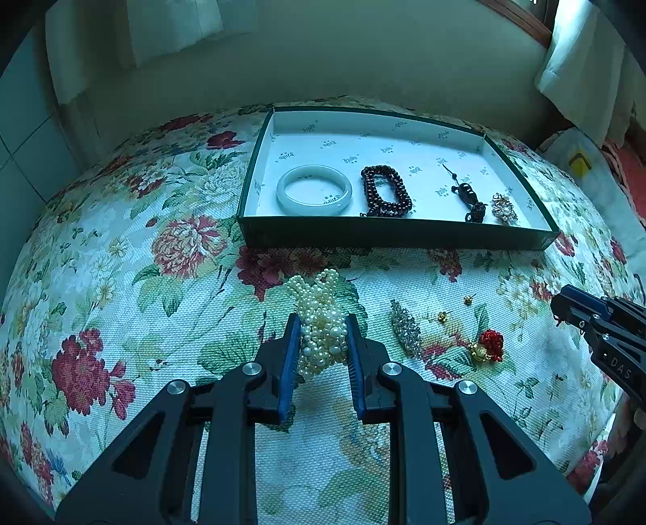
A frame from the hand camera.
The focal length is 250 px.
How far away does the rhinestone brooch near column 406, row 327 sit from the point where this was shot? 15.3 cm.
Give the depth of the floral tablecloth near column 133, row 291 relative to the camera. 16.3 cm.
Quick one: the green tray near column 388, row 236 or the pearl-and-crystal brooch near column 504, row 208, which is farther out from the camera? The pearl-and-crystal brooch.
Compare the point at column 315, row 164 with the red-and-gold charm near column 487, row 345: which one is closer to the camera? The red-and-gold charm near column 487, row 345.
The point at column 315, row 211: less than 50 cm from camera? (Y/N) Y.
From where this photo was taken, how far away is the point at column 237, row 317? 16.0 cm.
